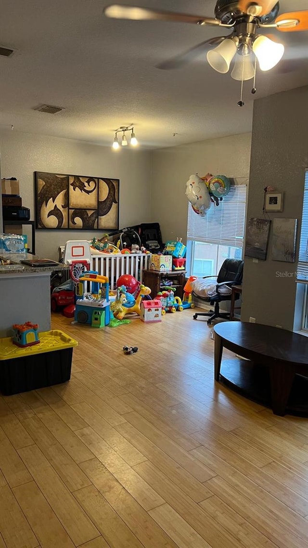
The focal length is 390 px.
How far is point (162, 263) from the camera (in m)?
6.430
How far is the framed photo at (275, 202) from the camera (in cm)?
389.1
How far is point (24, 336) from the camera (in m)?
3.232
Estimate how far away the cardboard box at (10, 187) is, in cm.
563.7
